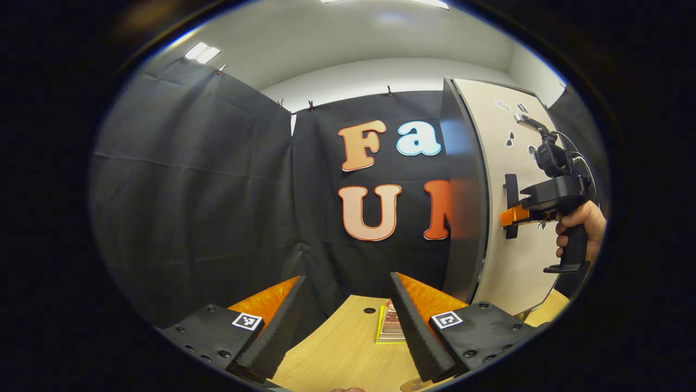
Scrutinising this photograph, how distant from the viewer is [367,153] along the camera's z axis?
2.818 feet

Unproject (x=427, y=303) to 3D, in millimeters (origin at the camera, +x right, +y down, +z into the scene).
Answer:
(53, 79, 85)

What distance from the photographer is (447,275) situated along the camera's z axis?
0.588 metres

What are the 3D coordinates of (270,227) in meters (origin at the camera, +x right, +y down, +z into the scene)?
(-0.357, 0.159, 0.749)

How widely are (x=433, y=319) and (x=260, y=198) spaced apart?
0.799 m

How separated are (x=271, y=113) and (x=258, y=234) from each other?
747mm

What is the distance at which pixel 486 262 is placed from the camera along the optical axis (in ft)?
0.901

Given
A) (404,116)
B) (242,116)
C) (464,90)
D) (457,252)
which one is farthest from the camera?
(404,116)

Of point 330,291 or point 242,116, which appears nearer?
point 242,116

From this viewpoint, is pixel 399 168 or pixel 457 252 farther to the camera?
pixel 399 168

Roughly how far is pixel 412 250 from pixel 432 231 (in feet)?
0.457

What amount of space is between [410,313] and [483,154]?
39.6 centimetres

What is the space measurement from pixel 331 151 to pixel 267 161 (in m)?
0.349

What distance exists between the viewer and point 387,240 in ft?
2.669

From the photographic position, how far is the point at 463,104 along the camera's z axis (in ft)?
1.047

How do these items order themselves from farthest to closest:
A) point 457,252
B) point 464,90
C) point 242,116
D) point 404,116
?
1. point 404,116
2. point 242,116
3. point 457,252
4. point 464,90

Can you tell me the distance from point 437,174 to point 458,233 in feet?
1.150

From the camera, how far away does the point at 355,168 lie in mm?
868

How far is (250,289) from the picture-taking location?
0.560 metres

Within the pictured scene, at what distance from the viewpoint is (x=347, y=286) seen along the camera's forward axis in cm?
89.1

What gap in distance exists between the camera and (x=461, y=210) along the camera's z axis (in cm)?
49.4

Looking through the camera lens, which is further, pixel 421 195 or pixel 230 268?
pixel 421 195

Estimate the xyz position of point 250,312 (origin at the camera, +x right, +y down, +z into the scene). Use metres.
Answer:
(-0.059, 0.081, 0.072)
